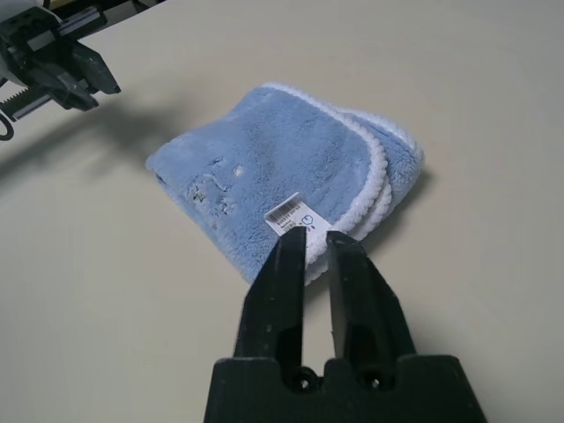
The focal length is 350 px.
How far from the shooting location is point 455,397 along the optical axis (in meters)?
0.061

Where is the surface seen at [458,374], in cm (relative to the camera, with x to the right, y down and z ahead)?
(3.4, 3.0, 6.4)

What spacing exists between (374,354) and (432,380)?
0.012 m

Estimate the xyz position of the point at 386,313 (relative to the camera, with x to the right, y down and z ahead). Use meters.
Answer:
(0.026, 0.024, 0.082)

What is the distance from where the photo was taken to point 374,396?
0.198 feet

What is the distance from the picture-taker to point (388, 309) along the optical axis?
83 millimetres

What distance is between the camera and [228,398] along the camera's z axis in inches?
2.41

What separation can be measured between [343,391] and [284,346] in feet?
0.065

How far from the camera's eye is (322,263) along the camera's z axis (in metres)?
0.183

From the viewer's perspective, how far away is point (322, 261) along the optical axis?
0.599ft

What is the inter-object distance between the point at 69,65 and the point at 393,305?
305 millimetres

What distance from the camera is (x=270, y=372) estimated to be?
6.5cm

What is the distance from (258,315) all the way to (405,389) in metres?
0.035

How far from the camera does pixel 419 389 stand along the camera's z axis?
0.062 metres
